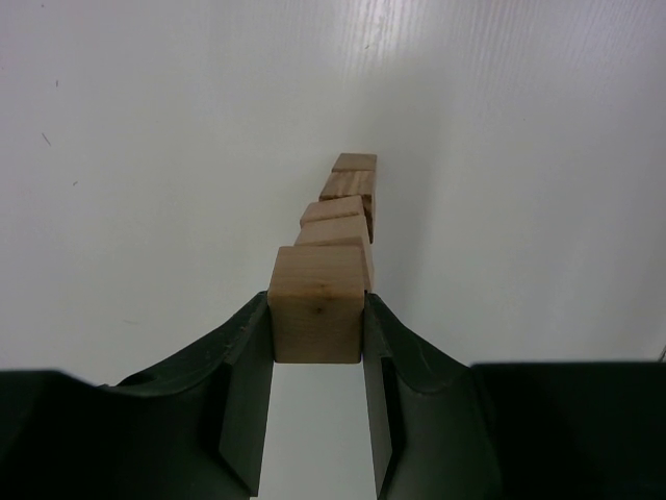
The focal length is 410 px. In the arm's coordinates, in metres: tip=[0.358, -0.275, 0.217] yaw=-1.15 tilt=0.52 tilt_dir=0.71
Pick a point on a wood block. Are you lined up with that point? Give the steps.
Wood block: pixel (317, 317)
Going straight down, the gripper lands at: (318, 301)
Offset right in the picture ≈ 0.003 m
Offset up in the picture ≈ 0.005 m, after correcting for the viewing angle (in raw pixels, the point is below the landing spot)
Picture right, in the arm's axes = (cos(yaw), sin(yaw)) = (cos(-1.15), sin(-1.15)) = (0.408, -0.913)
Picture up, in the arm's axes = (-sin(yaw), cos(yaw)) = (0.913, 0.408)
Move = offset right * picture right + offset up * picture up = 0.003 * (0.408, -0.913) + 0.005 * (0.913, 0.408) = (0.006, -0.001) m
Goal = tip + move = (0.358, -0.275) + (0.006, -0.001) = (0.364, -0.276) m
Length of the move = sqrt(0.006^2 + (-0.001)^2) = 0.006 m
Lined up (within 0.02 m)? 0.006 < 0.02, so yes
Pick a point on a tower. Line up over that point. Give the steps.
Tower: pixel (349, 203)
Going straight down, the gripper lands at: (318, 301)
Offset right in the picture ≈ 0.002 m
Offset up in the picture ≈ 0.017 m
Picture right, in the arm's axes = (cos(yaw), sin(yaw)) = (cos(-1.15), sin(-1.15)) = (0.408, -0.913)
Picture up, in the arm's axes = (-sin(yaw), cos(yaw)) = (0.913, 0.408)
Move = offset right * picture right + offset up * picture up = 0.002 * (0.408, -0.913) + 0.017 * (0.913, 0.408) = (0.016, 0.005) m
Goal = tip + move = (0.358, -0.275) + (0.016, 0.005) = (0.374, -0.270) m
Length of the move = sqrt(0.016^2 + 0.005^2) = 0.017 m
Lined up already (within 0.02 m)? 0.017 < 0.02, so yes
